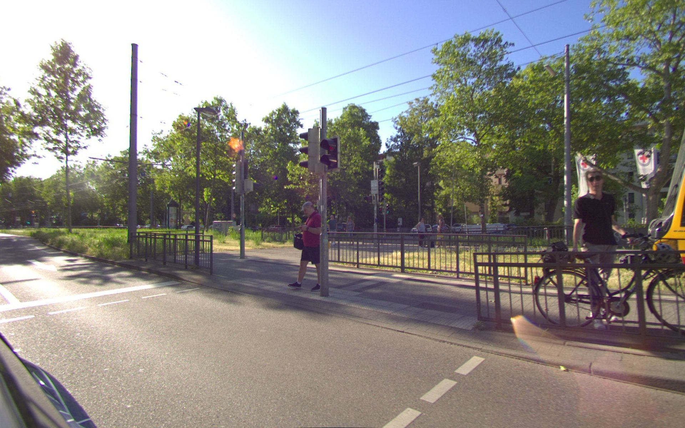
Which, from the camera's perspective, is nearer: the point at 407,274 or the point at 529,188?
the point at 407,274

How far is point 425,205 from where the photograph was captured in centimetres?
5558

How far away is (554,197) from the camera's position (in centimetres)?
4704

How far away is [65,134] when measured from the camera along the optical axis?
22532mm

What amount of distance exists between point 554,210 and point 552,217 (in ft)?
2.99

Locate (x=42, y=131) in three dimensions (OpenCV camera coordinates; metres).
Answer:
(-18.84, -5.09, 22.75)

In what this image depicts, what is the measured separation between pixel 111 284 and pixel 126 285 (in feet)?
1.49

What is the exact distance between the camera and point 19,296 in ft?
26.8

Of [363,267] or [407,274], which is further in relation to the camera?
[363,267]

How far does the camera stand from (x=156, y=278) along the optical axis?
385 inches

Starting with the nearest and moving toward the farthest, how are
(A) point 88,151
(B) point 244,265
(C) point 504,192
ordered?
1. (B) point 244,265
2. (A) point 88,151
3. (C) point 504,192

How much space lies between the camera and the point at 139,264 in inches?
507

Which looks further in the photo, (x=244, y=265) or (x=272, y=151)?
(x=272, y=151)

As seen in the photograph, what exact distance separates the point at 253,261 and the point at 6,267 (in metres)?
10.7

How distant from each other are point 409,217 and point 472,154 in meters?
26.6

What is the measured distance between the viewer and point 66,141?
2281cm

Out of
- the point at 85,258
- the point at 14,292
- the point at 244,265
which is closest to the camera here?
the point at 14,292

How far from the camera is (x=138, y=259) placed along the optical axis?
40.9 ft

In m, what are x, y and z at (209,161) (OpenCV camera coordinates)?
(-11.72, -4.55, 32.69)

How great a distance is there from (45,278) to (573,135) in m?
28.6

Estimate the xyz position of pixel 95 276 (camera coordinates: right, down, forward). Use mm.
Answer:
(-7525, 1935, 11094)

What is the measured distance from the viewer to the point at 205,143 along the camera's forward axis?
29.5m

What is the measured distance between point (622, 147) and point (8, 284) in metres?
29.1
